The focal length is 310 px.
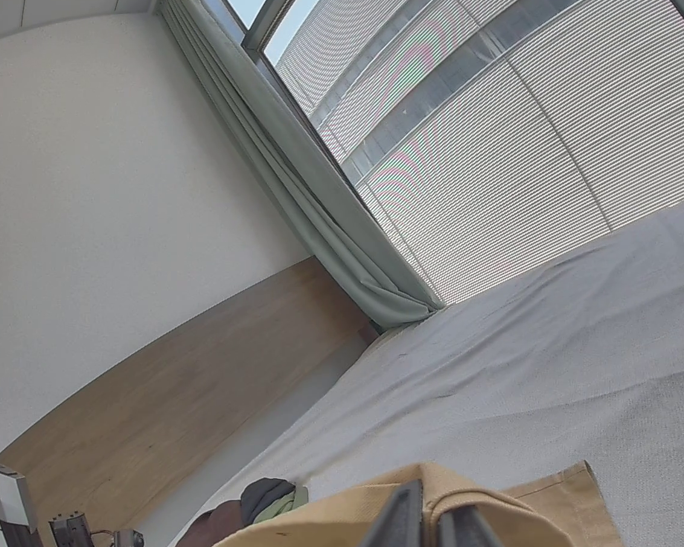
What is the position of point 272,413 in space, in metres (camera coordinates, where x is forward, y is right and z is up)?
(1.029, -0.257, -0.469)

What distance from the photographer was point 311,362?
1.196 metres

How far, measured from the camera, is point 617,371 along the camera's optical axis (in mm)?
246

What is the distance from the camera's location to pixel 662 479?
0.370 feet

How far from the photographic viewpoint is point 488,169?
974 mm

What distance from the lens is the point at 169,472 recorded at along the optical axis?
78.3 centimetres

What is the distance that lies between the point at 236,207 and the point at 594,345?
4.562 ft

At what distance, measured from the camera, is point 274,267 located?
1.359 metres

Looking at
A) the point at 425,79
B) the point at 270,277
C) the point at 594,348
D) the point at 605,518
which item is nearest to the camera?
the point at 605,518

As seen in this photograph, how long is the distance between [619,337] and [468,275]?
2.816ft

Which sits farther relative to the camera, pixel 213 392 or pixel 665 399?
pixel 213 392

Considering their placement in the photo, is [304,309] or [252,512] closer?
[252,512]

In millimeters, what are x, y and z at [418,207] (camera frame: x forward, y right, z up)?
(1191, 286, 259)

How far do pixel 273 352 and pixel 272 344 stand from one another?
3.0cm

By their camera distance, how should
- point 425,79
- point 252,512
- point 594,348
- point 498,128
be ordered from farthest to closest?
1. point 425,79
2. point 498,128
3. point 252,512
4. point 594,348

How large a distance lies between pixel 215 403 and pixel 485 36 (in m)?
1.499

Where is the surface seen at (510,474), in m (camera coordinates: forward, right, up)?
(0.234, 0.157, -0.197)

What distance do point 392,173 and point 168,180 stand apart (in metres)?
0.925

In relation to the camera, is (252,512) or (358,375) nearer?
(252,512)

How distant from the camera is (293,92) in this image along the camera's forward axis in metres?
1.482

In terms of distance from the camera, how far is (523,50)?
0.785 meters

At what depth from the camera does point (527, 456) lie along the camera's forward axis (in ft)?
0.790

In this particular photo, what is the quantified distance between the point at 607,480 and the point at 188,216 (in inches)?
56.49
